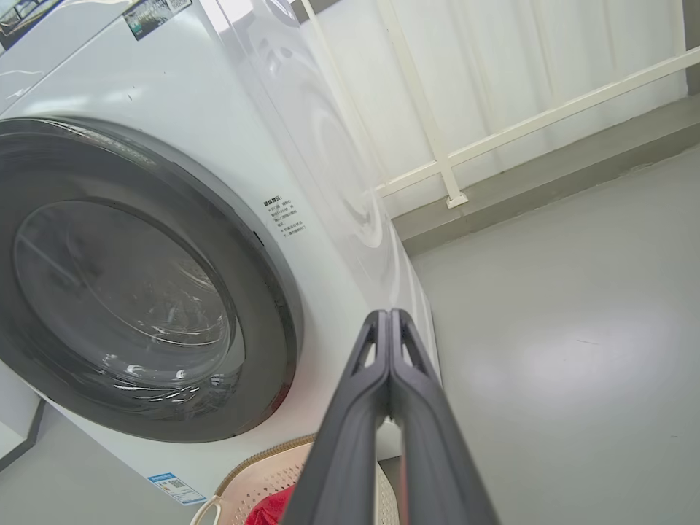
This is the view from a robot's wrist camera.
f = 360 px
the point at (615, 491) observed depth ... 16.3 inches.
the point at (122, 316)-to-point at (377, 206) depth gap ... 4.4 inches.
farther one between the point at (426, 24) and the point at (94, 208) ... The point at (426, 24).
